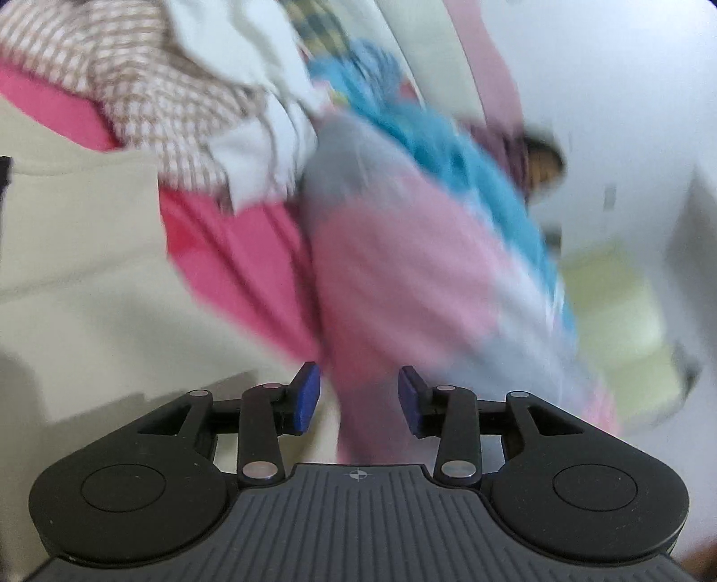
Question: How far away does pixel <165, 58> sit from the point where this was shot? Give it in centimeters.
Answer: 14.9 cm

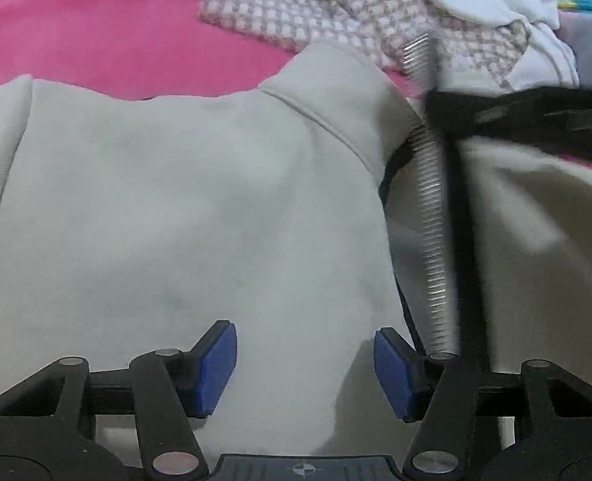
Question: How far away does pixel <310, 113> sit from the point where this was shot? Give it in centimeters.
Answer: 21.3 cm

